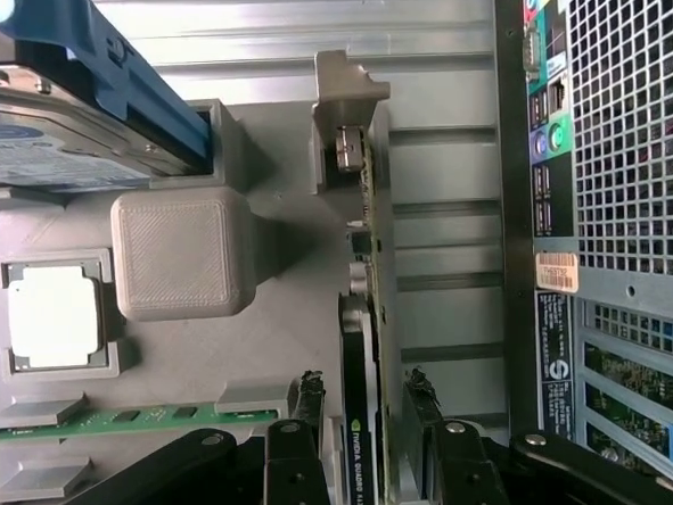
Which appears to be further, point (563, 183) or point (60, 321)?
point (60, 321)

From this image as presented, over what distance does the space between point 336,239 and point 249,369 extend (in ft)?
0.27

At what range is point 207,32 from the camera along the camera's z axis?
0.791 ft

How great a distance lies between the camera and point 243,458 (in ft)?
0.32

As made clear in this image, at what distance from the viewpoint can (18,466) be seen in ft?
0.77

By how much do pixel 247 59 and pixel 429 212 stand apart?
128 millimetres

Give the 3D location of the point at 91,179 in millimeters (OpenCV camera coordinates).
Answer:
(-106, -32, 196)

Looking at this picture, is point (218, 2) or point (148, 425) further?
point (218, 2)

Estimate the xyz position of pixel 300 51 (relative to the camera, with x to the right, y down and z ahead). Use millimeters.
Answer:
(-20, -108, 241)

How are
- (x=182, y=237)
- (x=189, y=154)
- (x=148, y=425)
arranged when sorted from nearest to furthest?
(x=182, y=237) → (x=189, y=154) → (x=148, y=425)

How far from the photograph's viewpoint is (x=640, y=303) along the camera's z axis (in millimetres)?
150

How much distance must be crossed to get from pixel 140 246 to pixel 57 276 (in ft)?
0.51

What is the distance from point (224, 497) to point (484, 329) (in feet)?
0.60

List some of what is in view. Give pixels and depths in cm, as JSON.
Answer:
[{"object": "case", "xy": [631, 151], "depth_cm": 15.3}, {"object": "drive", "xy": [60, 139], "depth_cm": 13.2}, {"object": "gpu", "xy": [361, 355], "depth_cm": 16.3}, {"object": "grey tray", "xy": [289, 309], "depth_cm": 23.9}, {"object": "green stick", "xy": [128, 417], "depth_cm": 22.3}, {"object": "CPU", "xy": [51, 314], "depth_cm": 21.8}]

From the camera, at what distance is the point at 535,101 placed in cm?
21.7

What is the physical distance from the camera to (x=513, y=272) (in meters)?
0.23

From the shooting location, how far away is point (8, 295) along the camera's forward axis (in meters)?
0.22

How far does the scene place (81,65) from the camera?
0.10 metres
